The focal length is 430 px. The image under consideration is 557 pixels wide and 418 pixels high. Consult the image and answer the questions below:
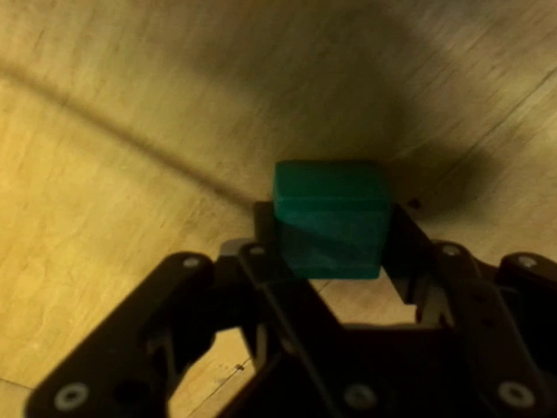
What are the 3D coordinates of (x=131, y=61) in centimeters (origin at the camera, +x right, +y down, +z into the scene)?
(-5.2, -5.2, 14.9)

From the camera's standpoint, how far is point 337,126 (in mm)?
162

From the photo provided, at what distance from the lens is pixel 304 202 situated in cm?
14.6

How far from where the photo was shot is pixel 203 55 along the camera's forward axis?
0.482 ft

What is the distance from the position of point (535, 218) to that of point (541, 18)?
0.082 meters

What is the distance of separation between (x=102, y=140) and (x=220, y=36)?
6.3 centimetres

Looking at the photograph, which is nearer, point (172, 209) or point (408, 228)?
point (408, 228)

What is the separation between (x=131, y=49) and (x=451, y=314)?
12.9cm

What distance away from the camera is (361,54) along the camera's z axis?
0.148 meters

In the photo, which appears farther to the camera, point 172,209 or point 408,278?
point 172,209

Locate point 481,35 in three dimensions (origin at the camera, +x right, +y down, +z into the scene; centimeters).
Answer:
(6.7, -5.7, 14.5)

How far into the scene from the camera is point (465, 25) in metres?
0.143

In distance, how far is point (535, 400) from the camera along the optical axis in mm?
70

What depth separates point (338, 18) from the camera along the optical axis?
141 millimetres

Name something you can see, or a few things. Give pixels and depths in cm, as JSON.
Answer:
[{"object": "green block", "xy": [335, 231], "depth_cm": 15.0}]

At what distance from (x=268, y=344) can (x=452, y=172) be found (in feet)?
0.366

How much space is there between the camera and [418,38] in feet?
0.476
